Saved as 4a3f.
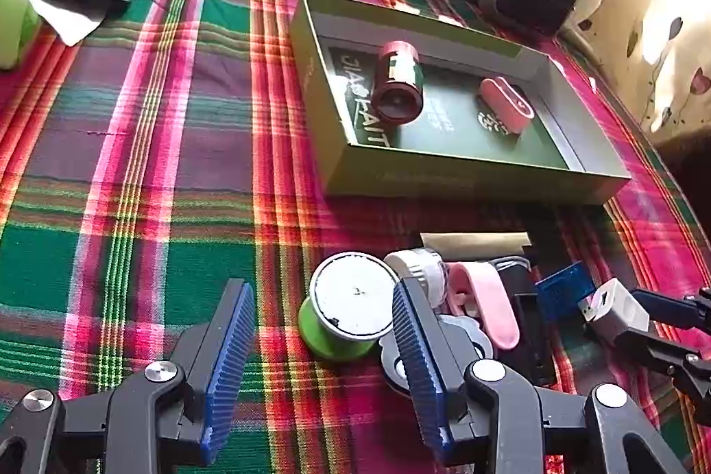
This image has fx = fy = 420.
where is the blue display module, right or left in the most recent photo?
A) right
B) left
A
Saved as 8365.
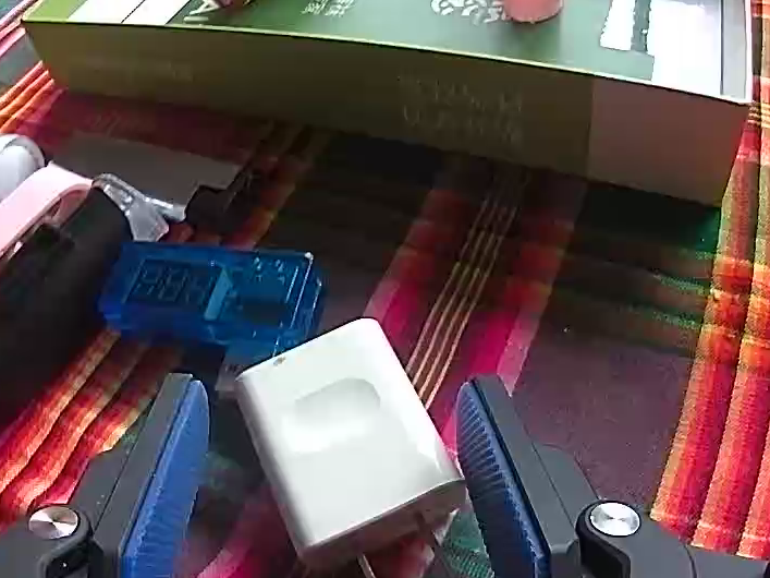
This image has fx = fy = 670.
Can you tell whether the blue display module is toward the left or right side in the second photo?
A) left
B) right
A
